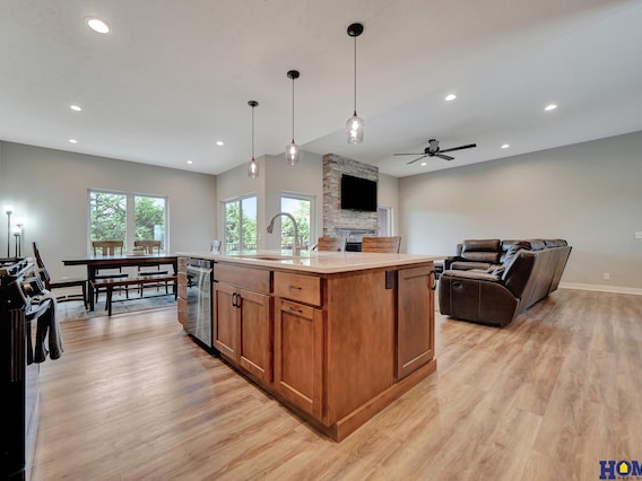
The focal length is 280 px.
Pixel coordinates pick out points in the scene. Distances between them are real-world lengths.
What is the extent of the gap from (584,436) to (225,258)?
2424 millimetres

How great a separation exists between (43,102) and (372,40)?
3884 mm

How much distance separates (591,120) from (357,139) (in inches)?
182

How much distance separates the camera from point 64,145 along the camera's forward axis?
4.89m

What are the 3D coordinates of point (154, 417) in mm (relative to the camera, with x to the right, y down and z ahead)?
(-1001, 1057, 1661)

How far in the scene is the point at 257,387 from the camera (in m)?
2.02

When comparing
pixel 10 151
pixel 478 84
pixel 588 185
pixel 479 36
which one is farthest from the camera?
pixel 588 185

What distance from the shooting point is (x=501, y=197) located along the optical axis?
698cm

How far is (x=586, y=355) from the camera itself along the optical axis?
8.64ft

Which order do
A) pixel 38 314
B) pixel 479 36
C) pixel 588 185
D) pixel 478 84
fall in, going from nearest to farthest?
pixel 38 314 → pixel 479 36 → pixel 478 84 → pixel 588 185

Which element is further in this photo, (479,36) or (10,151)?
(10,151)

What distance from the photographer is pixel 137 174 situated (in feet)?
19.9

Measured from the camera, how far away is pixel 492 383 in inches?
83.4

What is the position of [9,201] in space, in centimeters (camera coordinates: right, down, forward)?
(-535, -67, 466)

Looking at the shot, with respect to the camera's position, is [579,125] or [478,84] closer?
[478,84]

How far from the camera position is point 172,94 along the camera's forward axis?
320cm

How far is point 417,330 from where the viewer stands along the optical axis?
2.08 m

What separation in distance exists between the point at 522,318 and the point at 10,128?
7735mm

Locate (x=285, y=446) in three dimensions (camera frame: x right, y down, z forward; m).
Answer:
(-0.19, 1.06, 1.46)

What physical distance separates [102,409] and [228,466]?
101 centimetres

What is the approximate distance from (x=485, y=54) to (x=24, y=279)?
12.3 ft

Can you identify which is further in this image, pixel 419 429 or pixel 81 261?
pixel 81 261

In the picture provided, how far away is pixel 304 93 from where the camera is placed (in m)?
3.23
